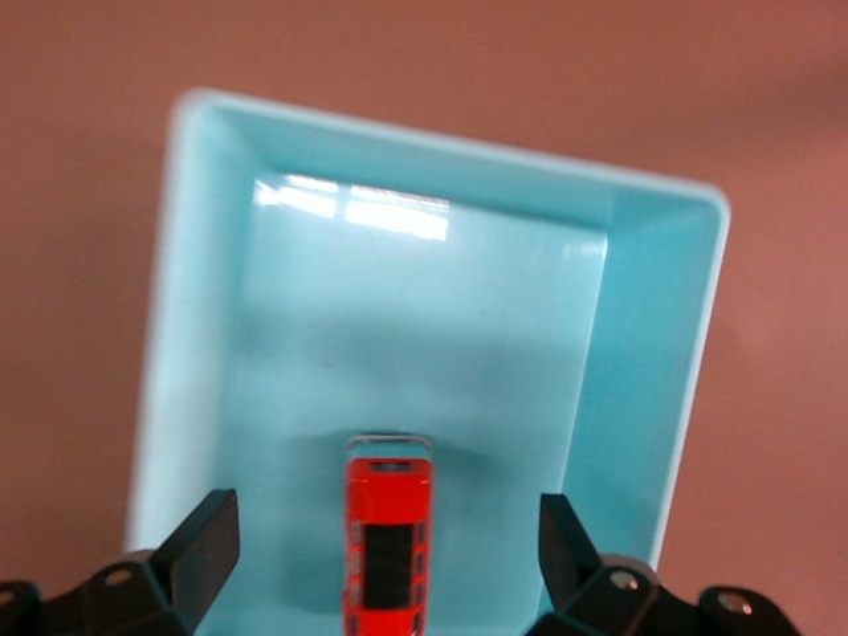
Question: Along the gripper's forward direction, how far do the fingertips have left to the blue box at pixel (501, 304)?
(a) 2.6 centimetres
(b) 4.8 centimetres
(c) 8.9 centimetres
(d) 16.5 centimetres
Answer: d

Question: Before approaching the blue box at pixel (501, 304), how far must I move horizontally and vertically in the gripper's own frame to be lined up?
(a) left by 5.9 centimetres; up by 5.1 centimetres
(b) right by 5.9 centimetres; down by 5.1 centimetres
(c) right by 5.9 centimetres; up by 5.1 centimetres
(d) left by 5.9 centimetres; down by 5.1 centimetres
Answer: c

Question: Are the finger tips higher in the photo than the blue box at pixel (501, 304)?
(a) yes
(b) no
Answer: b

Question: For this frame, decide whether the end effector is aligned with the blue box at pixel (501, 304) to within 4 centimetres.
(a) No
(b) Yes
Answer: a

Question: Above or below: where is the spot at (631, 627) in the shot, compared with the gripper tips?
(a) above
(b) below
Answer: b

